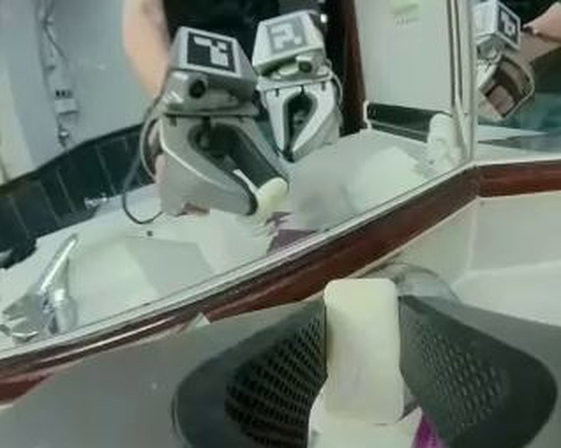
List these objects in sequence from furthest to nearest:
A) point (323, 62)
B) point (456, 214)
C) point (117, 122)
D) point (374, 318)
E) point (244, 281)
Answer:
point (117, 122)
point (323, 62)
point (456, 214)
point (244, 281)
point (374, 318)

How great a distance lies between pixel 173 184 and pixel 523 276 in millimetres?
355

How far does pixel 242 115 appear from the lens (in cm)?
25.8

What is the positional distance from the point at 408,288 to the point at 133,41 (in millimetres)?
520

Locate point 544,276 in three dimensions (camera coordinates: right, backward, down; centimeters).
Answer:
(27.4, -20.2, 7.5)

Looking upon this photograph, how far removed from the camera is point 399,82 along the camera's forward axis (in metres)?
0.571

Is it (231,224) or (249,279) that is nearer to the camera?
(249,279)

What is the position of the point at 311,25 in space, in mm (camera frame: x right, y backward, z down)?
(26, -280, -251)

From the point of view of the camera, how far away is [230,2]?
515 mm

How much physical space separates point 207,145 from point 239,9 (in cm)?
52.8

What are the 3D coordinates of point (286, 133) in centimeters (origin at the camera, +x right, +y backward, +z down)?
(0.4, -30.1, -10.5)

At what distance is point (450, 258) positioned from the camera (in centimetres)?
22.5

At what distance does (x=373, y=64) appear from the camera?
64.1 cm

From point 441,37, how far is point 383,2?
217mm

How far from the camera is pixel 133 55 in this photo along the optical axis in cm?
37.5

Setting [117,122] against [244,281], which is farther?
[117,122]

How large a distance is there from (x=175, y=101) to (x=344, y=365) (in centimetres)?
23.5

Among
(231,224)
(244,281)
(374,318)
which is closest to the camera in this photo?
(374,318)

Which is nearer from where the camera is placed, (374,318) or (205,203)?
(374,318)

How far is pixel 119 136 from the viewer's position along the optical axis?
1958 millimetres

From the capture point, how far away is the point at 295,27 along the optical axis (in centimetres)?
28.6

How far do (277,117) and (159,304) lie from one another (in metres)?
0.240

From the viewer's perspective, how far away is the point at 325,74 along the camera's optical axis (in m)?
0.296
